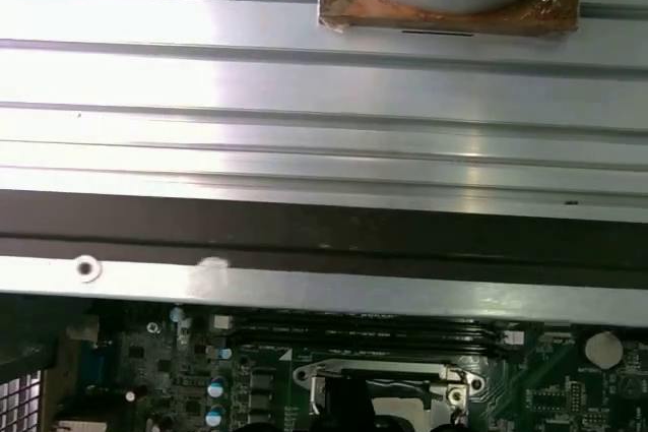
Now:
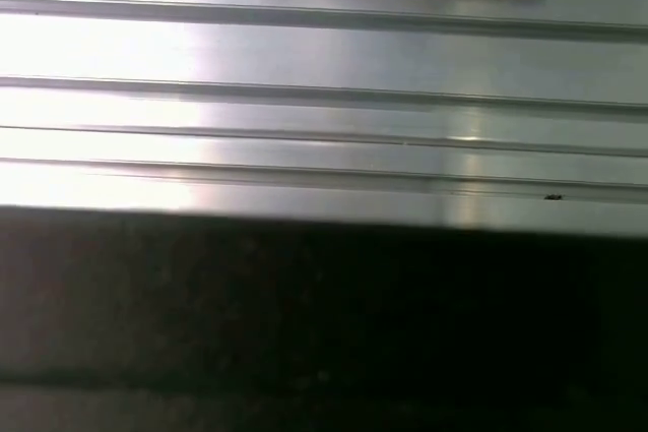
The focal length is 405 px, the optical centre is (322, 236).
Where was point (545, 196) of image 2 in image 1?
[565, 202]
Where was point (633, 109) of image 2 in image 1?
[634, 133]
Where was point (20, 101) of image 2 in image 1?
[148, 125]
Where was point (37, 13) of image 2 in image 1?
[163, 56]
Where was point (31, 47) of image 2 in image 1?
[158, 82]
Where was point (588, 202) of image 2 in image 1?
[599, 207]
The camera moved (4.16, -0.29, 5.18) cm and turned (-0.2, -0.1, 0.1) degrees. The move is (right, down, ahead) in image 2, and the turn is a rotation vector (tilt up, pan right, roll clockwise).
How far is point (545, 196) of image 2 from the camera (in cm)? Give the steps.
In image 1: (565, 202)
Lens distortion: small
With the camera's turn undone = (565, 202) rotated by (0.2, 0.1, -0.1) degrees = (566, 200)
Shift in x = 566 − 545 = 21 px
Pixels from centre = 566 − 322 = 244 px
Depth = (focal length × move right − pixels from centre × move ahead) / shift = (405 × 4.16 − 244 × 5.18) / 21 = (1684.8 − 1263.92) / 21 = 420.88 / 21 = 20.0 cm
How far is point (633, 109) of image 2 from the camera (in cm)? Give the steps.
In image 1: (634, 133)
Lens distortion: small
With the camera's turn undone = (634, 133) rotated by (0.2, 0.1, -0.1) degrees = (635, 131)
Shift in y = 131 − 109 = 22 px
Pixels from centre = 131 − 236 = -105 px
Depth = (focal length × move down − pixels from centre × move ahead) / shift = (405 × (-0.29) − (-105) × 5.18) / 22 = (-117.45 − (-543.9)) / 22 = 426.45 / 22 = 19.4 cm
